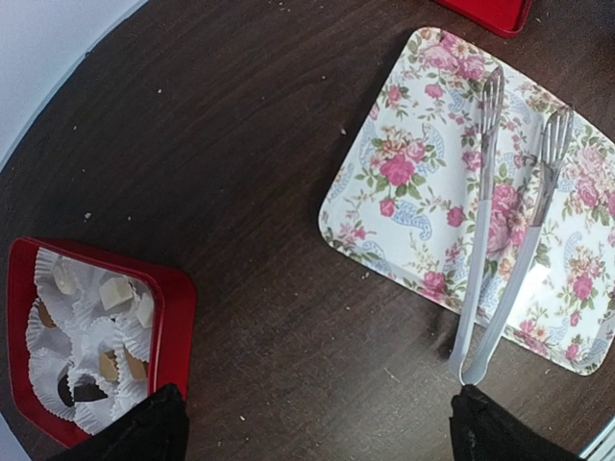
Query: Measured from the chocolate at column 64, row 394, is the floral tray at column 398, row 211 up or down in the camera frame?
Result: up
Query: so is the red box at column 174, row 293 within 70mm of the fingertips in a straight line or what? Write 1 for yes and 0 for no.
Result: 0
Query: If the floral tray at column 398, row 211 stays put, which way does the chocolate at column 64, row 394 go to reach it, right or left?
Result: right
